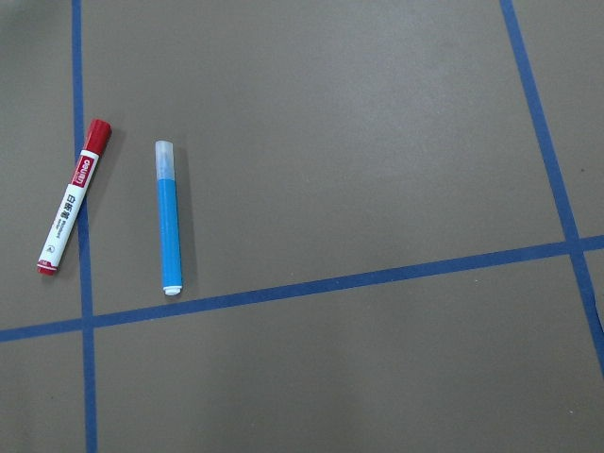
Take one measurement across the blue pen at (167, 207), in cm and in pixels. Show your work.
Actual size ≈ 13.5 cm
Opposite edges: (163, 140), (173, 295)
Size in the image = √((173 − 163)² + (295 − 140)²) = 155 px
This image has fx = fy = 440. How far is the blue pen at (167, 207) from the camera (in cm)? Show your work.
Depth = focal length × actual size / size in the image = 440 × 13.5 / 155 = 38.3 cm
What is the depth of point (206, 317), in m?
0.355
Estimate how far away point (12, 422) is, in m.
0.360
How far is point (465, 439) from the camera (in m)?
0.311
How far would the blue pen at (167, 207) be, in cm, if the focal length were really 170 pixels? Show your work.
Depth = focal length × actual size / size in the image = 170 × 13.5 / 155 = 14.8 cm
